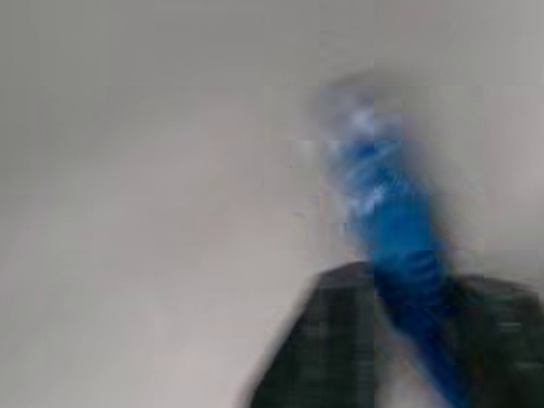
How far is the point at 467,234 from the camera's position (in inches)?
4.24

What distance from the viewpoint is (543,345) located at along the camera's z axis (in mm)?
77

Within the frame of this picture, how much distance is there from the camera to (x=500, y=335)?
79 mm

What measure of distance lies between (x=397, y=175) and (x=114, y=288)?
5.3cm

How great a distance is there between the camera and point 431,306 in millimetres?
99

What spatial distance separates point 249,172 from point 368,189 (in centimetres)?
2.1

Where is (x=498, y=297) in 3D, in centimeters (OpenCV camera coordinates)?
(3.0, 1.2, 8.7)

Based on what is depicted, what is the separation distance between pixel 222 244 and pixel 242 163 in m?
0.014

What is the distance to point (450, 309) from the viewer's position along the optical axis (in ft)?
0.315

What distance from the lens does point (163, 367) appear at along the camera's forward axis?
121 millimetres

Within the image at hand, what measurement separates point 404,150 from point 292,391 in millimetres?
49

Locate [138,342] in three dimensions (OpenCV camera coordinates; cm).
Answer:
(-2.3, 2.4, 12.2)

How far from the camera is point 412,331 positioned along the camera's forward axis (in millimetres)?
101

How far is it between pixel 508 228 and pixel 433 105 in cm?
2.3

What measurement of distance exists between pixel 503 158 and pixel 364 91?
0.024m

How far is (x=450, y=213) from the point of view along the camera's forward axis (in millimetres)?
108

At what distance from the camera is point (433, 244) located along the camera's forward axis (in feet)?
0.329

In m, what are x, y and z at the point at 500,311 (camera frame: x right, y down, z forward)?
(0.029, 0.014, 0.084)
